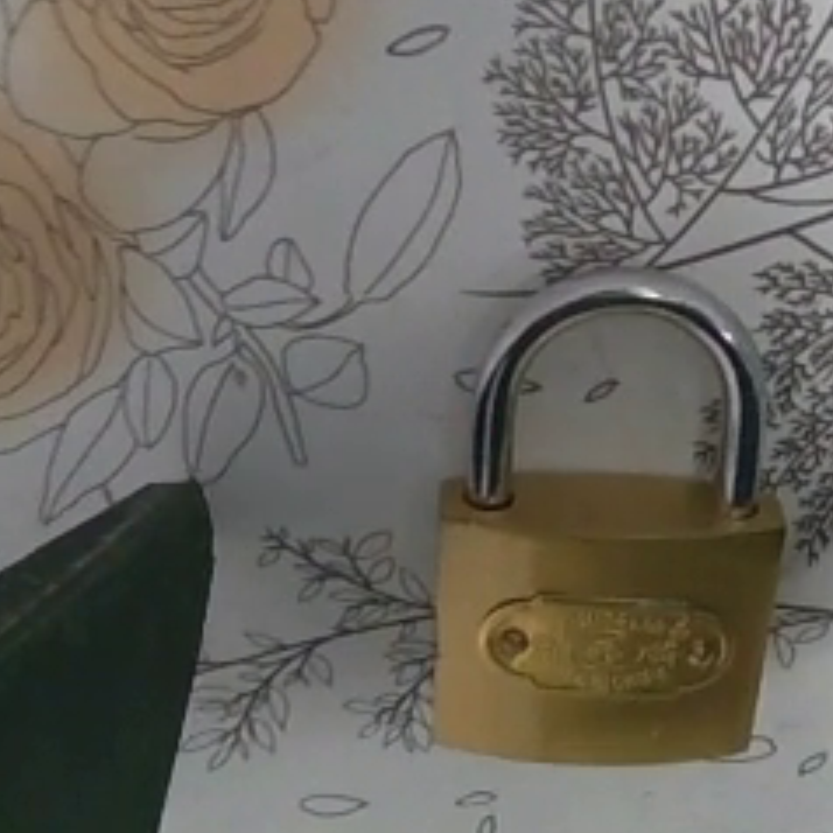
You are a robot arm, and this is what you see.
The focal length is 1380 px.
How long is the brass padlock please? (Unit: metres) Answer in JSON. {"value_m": 0.055}
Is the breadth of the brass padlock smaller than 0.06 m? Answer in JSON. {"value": true}
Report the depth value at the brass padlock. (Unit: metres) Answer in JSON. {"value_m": 0.146}
